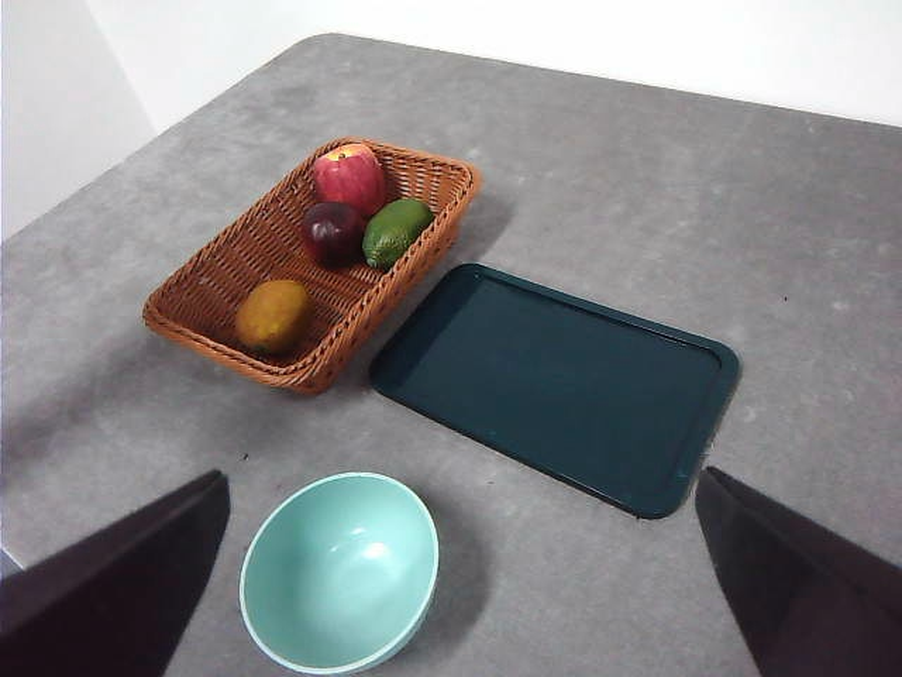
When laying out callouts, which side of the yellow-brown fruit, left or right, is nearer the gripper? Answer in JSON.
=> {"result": "right"}
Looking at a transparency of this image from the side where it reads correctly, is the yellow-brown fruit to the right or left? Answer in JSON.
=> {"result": "left"}
